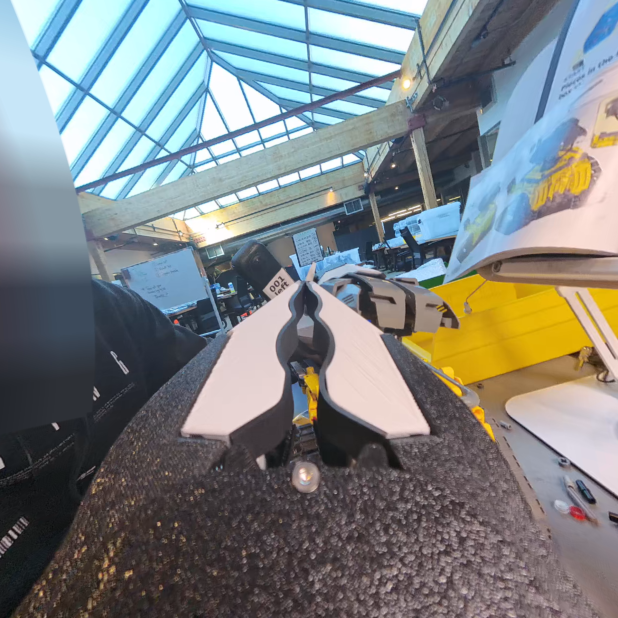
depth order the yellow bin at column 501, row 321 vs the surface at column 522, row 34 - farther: surface at column 522, row 34
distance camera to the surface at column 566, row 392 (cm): 29
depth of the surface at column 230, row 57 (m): 4.89
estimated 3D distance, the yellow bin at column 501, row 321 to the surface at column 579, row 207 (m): 0.20
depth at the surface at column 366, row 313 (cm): 18
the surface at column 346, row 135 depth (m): 4.94
